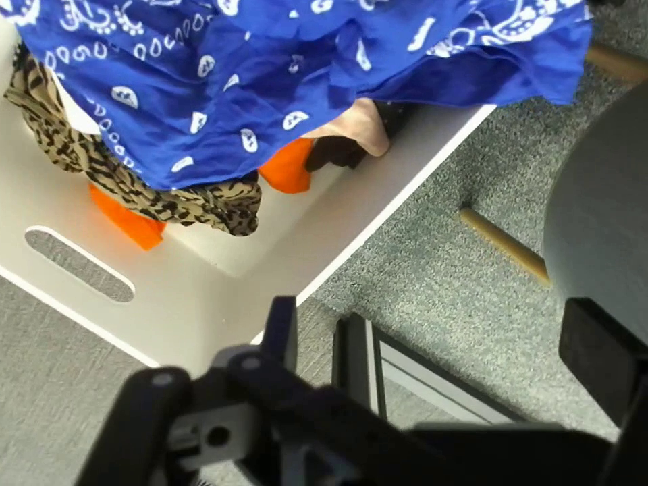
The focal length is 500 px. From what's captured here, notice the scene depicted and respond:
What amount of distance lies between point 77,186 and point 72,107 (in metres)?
0.130

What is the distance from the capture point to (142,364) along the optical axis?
1484 millimetres

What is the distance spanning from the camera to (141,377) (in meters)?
0.108

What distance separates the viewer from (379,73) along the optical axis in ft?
0.884

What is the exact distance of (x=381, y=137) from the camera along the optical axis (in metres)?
0.377

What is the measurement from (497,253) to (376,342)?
1.305 ft

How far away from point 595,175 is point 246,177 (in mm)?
451

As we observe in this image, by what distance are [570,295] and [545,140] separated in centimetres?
64.2

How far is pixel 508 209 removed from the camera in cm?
122.3

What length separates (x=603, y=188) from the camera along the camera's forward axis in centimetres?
58.9

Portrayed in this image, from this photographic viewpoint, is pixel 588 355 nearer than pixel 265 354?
No

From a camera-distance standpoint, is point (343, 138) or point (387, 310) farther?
point (387, 310)

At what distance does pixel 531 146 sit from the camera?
3.763 ft

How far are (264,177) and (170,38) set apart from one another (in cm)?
17.3

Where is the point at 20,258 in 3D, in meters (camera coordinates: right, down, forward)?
(-0.233, 0.012, 0.387)

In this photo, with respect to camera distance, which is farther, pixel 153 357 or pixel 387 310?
pixel 387 310

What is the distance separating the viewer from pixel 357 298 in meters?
1.360

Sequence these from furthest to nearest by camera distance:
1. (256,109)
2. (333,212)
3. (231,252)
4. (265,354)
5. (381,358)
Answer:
(381,358), (231,252), (333,212), (256,109), (265,354)

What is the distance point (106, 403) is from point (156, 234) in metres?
1.291

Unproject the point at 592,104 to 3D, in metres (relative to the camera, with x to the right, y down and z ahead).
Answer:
(0.603, -0.310, 1.097)

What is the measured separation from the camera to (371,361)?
123.5 cm

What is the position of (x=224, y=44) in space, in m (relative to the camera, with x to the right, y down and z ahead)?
(-0.057, -0.114, 0.286)

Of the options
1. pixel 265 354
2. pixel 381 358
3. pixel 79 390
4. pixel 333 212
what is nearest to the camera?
pixel 265 354
